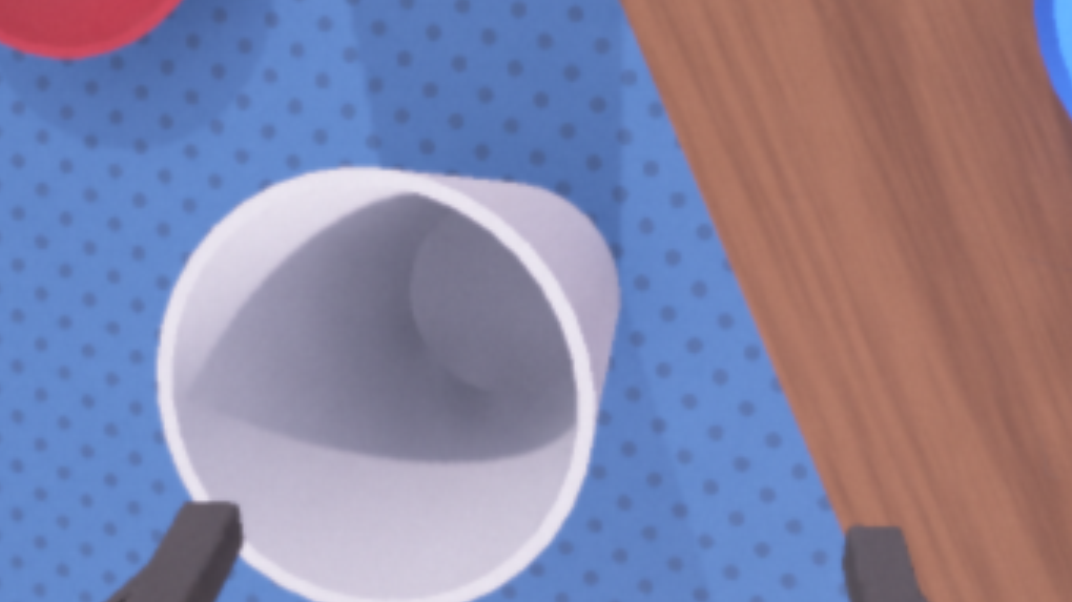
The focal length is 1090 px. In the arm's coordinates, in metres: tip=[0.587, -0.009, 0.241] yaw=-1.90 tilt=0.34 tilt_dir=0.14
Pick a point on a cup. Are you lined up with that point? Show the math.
Cup: pixel (389, 379)
Where the gripper would land: (680, 303)
Gap right in the picture ~ -0.074 m
Gap up in the picture ~ -0.020 m
Picture right, in the arm's axes = (cos(yaw), sin(yaw)) = (cos(-1.90), sin(-1.90)) = (-0.323, -0.946)
Picture up, in the arm's axes = (-sin(yaw), cos(yaw)) = (0.946, -0.323)
Move = gap right * picture right + gap up * picture up = -0.074 * (-0.323, -0.946) + (-0.020) * (0.946, -0.323) = (0.005, 0.076) m
Target = tip + move = (0.587, -0.009) + (0.005, 0.076) = (0.592, 0.067) m
Distance to move = sqrt(0.005**2 + 0.076**2) = 0.076 m
Lined up (within 0.02 m)? 0.076 >= 0.02, so no
